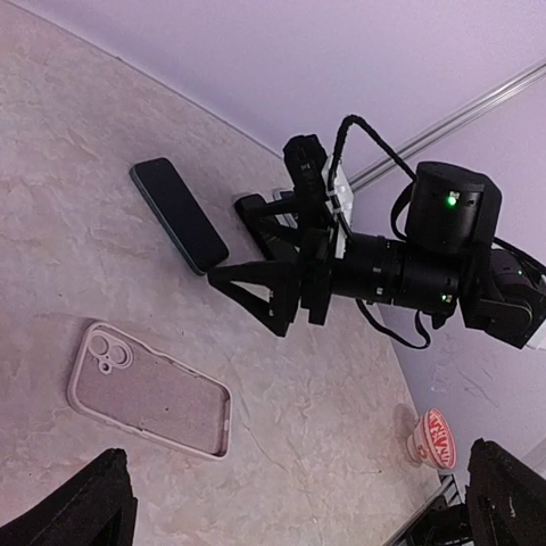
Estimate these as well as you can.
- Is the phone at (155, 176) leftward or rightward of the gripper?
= left
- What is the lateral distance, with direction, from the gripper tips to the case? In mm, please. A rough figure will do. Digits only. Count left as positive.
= 132
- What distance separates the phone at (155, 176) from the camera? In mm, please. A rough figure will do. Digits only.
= 427
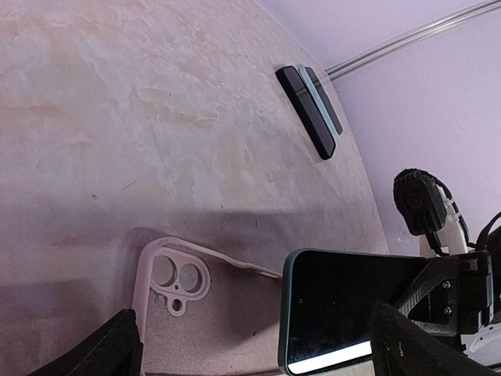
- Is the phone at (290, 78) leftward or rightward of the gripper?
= right
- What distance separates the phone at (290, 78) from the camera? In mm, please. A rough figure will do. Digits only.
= 368
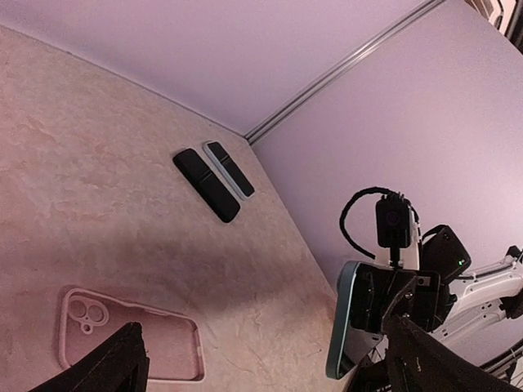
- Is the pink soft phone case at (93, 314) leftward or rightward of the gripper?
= left
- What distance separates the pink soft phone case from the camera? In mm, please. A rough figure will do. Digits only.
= 212
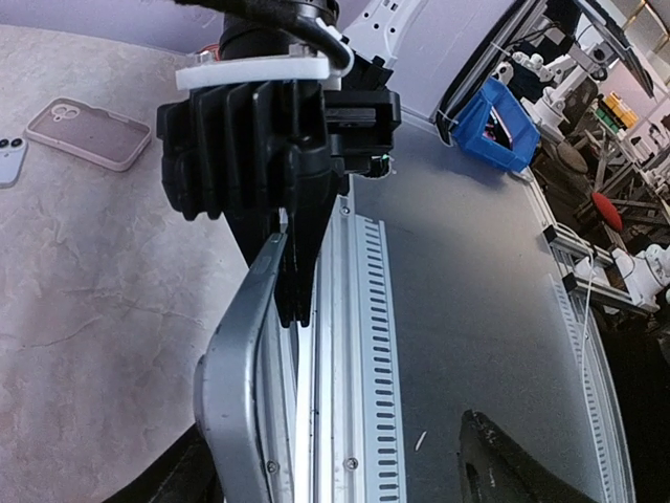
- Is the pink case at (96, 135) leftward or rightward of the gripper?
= left
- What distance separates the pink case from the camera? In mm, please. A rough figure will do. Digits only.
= 341
